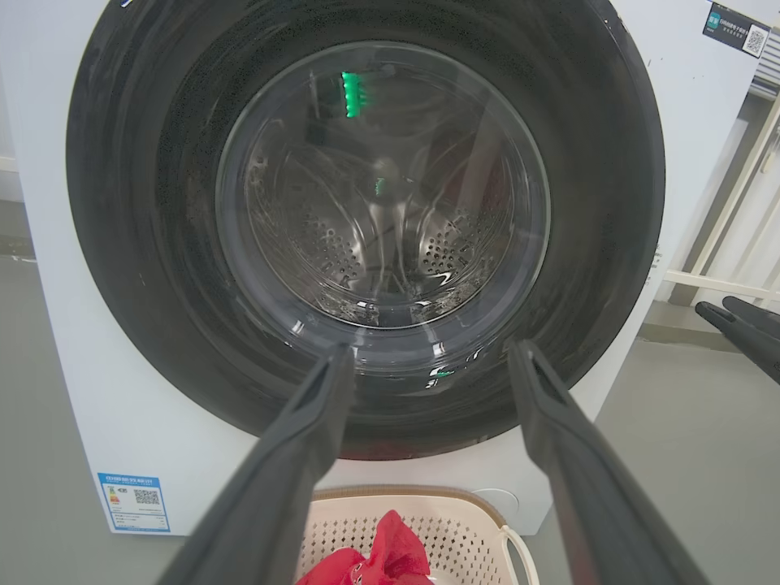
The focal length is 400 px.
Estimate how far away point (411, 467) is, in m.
0.47
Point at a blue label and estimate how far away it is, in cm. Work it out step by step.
Location: (132, 492)
Edge pixels: (105, 502), (162, 502)
Size in the image = 162 - 105 = 57 px
True size ≈ 6.6 cm
Depth = focal length · true size / size in the image = 400 · 6.6 / 57 = 46.3 cm
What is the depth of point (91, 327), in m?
0.37
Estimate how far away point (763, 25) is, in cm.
33.3
